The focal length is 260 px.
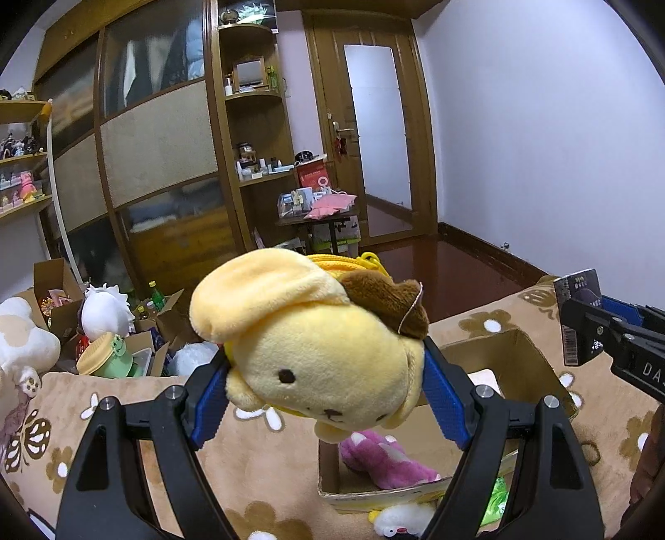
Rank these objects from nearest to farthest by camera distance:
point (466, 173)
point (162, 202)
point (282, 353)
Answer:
1. point (282, 353)
2. point (162, 202)
3. point (466, 173)

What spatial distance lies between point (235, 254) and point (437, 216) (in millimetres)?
1682

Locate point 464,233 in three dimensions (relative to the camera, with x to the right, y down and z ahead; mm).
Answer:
(1064, -295, 1796)

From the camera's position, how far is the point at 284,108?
3.930 feet

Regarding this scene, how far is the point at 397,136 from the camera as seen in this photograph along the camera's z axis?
1746mm

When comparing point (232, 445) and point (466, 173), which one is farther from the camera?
point (466, 173)

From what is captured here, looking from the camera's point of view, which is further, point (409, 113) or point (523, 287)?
point (409, 113)

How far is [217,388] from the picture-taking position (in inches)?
3.08

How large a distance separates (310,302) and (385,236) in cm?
203.4

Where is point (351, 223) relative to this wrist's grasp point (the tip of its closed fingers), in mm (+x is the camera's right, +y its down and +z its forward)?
(132, -317, 1360)

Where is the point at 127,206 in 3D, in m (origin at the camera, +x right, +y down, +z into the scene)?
(-1.029, -0.330, 0.978)

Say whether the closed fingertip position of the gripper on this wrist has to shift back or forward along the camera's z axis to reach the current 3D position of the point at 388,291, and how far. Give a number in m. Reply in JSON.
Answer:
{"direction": "back", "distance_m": 0.036}

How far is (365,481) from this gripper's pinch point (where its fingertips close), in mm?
215

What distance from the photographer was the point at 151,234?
1137mm

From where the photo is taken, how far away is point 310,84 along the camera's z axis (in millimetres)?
1435

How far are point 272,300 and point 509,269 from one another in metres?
1.765

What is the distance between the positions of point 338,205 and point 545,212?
1151 mm

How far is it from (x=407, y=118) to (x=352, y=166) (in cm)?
62.0

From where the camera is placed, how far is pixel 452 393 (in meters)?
0.071

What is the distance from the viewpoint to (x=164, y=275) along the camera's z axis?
1.230 m

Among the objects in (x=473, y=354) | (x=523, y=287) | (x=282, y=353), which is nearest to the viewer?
(x=282, y=353)

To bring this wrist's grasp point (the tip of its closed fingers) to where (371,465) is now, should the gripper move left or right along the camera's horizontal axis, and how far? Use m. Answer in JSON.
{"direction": "right", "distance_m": 0.041}

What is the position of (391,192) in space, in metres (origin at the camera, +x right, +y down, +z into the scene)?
(0.495, -0.630, 1.934)

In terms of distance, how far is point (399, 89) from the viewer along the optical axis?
5.200 ft

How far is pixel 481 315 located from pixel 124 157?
1.521 m

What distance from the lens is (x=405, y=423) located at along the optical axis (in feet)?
0.902

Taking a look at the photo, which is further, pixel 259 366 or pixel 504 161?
pixel 504 161
